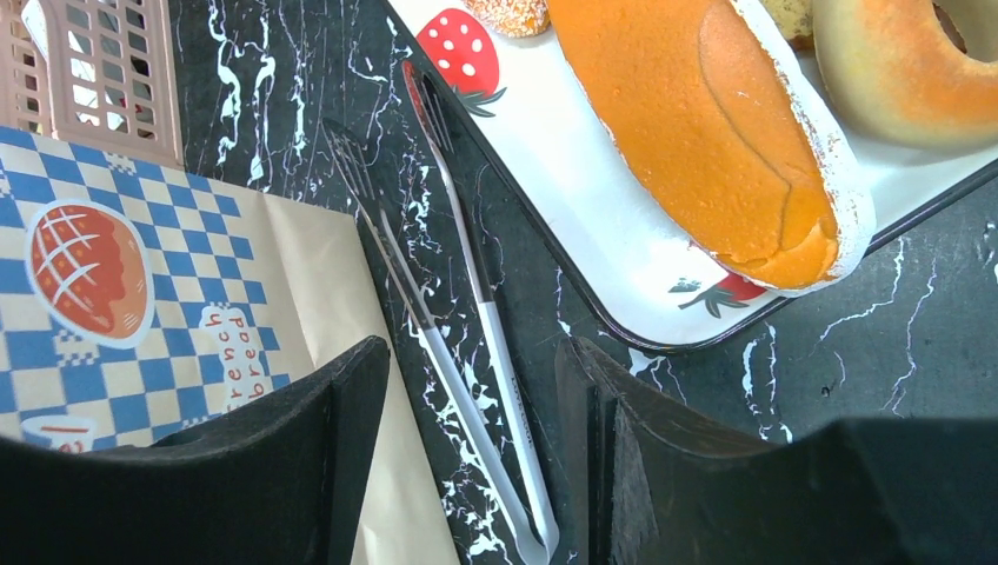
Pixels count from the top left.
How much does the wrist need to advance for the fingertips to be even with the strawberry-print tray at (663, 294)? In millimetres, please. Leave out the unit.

78

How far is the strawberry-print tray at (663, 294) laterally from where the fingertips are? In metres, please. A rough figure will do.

0.09 right

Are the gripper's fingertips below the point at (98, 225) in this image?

Yes

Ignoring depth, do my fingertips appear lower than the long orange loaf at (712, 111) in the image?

Yes

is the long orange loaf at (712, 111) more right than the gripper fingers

Yes

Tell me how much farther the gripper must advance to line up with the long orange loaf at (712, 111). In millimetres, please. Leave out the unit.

97

